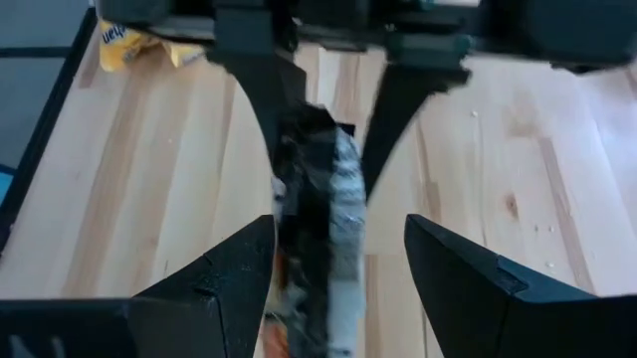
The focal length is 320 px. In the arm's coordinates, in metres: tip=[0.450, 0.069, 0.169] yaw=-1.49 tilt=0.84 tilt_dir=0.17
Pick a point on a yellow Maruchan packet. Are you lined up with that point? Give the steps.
Yellow Maruchan packet: at (122, 43)
Going straight down, the gripper lands at: (347, 233)
Gap right in the picture ≈ -0.225 m
Gap up in the picture ≈ 0.243 m
Picture right, in the arm's axes = (cos(yaw), sin(yaw)) = (cos(-1.49), sin(-1.49)) = (0.081, -0.997)
Picture up, in the arm's axes = (-sin(yaw), cos(yaw)) = (0.997, 0.081)
Move = gap right · picture right + gap up · picture up = -0.225 · (0.081, -0.997) + 0.243 · (0.997, 0.081) = (0.224, 0.244) m
Goal = tip + move = (0.450, 0.069) + (0.224, 0.244) = (0.674, 0.313) m
Distance to move = √(0.224² + 0.244²) = 0.331 m
Lined up (within 0.02 m)? 0.331 ≥ 0.02, so no
